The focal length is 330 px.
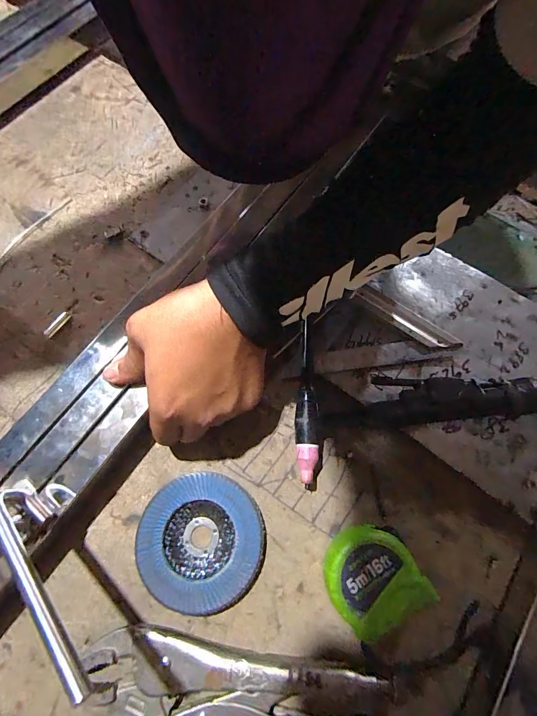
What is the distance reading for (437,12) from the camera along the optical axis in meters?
0.20

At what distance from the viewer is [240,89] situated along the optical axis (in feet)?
0.76

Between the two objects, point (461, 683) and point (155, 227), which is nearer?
point (461, 683)

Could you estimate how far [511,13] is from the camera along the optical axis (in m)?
0.19

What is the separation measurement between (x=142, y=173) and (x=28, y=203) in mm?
130

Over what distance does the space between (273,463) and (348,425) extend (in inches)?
2.93

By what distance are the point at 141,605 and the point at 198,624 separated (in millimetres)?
45

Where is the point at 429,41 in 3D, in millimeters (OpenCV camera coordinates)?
(98, -194, 205)

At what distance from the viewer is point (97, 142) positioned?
406mm

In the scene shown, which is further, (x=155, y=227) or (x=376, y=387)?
(x=155, y=227)

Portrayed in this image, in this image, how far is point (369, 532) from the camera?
0.809ft

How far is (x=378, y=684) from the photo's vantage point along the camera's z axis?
226 millimetres

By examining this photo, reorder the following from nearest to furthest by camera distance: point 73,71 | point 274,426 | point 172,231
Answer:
point 274,426
point 172,231
point 73,71

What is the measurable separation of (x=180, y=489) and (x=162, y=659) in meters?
0.11

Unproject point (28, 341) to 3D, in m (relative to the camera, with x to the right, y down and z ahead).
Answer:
(-0.230, -0.016, 0.322)

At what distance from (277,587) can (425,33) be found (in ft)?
1.28

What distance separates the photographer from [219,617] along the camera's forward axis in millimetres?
253

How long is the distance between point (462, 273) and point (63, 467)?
41.3cm

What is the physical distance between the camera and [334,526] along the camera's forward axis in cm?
27.4

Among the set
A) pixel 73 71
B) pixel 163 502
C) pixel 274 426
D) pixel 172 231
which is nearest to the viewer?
pixel 163 502

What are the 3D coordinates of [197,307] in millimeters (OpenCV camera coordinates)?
(-46, -33, 219)

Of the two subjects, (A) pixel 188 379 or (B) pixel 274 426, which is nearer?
(A) pixel 188 379

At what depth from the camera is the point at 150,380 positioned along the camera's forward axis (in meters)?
0.23
